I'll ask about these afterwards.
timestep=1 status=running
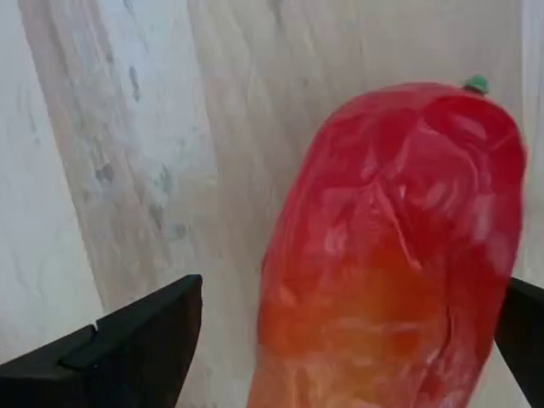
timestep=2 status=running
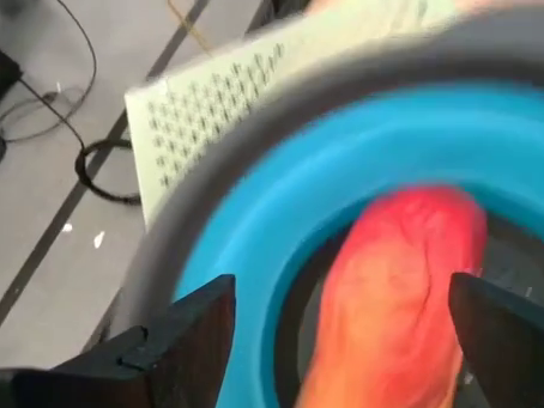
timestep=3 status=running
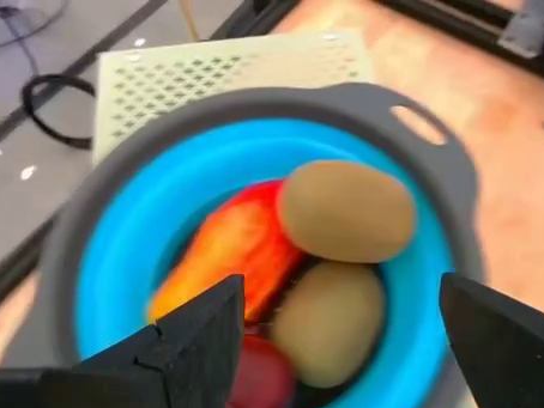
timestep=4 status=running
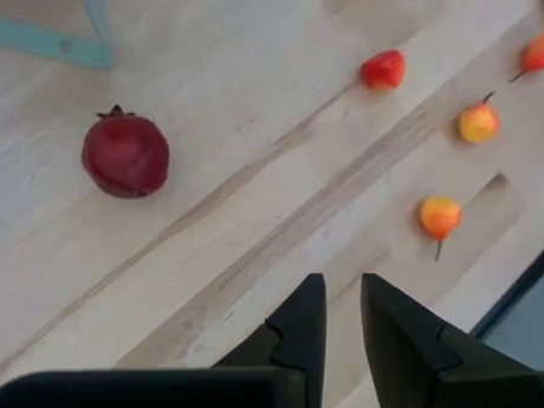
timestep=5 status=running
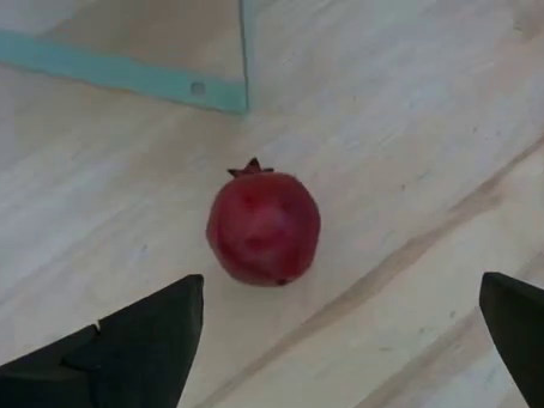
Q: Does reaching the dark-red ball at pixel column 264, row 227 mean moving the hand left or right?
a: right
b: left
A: b: left
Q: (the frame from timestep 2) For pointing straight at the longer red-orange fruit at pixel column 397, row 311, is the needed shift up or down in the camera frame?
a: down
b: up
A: a: down
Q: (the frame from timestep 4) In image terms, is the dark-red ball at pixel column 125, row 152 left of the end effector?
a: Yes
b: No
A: a: Yes
